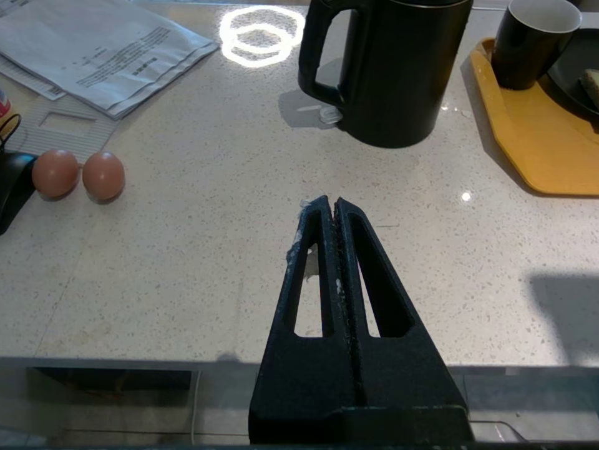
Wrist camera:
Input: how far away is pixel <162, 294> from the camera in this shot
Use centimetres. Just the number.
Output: 41.1
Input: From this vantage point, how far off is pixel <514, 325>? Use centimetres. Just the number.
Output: 39.8
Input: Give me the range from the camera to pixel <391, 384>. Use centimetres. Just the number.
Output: 7.5
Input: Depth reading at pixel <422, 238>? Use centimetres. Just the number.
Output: 45.2
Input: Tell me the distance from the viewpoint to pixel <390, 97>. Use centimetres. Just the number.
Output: 46.4
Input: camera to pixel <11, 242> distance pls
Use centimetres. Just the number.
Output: 44.4
